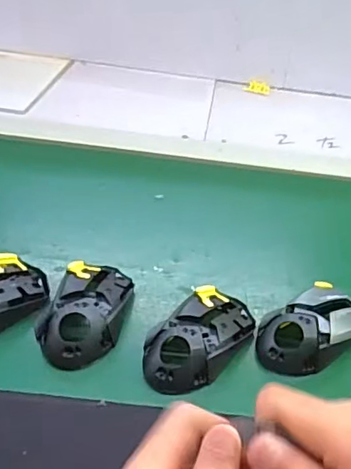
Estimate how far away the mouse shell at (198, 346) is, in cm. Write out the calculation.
Opposite edges: (150, 387), (238, 299)
Physical size ≈ 11.0 cm
Size in the image = √((238 − 150)² + (387 − 299)²) = 124 px
Focal length ≈ 530 px
Distance from the camera = focal length × physical size ÷ size in the image = 530 × 11.0 ÷ 124 = 47.0 cm
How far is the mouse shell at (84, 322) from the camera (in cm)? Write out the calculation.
Opposite edges: (111, 266), (57, 368)
Physical size ≈ 10.5 cm
Size in the image = √((111 − 57)² + (368 − 266)²) = 115 px
Distance from the camera = focal length × physical size ÷ size in the image = 530 × 10.5 ÷ 115 = 48.4 cm
